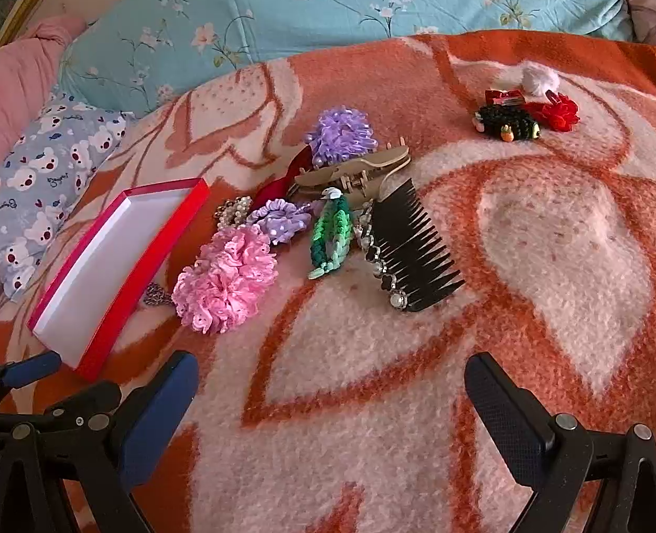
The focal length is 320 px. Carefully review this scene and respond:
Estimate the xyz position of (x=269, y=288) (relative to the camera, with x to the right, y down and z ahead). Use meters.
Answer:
(-0.045, 0.017, 0.244)

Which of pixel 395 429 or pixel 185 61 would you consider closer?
pixel 395 429

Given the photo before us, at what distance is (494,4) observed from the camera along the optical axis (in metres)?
0.388

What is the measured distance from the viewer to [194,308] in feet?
0.709

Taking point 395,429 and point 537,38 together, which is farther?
point 537,38

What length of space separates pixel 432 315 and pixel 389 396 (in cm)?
5.3

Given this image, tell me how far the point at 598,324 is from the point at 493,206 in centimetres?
13.3

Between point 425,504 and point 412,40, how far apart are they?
0.613 metres

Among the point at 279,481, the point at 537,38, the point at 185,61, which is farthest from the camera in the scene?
the point at 185,61

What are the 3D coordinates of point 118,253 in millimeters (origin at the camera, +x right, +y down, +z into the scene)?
(-300, -18, 393)

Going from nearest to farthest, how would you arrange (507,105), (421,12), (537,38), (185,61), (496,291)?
(496,291), (507,105), (537,38), (421,12), (185,61)

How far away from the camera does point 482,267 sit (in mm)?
189

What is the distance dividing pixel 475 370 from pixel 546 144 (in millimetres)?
274

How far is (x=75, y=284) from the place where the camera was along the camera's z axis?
0.380 m

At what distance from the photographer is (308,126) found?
0.448 m

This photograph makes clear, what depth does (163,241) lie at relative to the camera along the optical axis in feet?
1.120

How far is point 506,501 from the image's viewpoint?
0.097 metres

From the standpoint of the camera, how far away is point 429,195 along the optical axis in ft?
0.846

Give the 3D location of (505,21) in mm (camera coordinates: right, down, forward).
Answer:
(331, -454, 403)

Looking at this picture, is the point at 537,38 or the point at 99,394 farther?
the point at 537,38

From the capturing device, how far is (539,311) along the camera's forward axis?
5.92 inches

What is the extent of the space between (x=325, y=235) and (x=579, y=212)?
20.5 centimetres

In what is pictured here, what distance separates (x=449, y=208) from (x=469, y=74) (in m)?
0.283
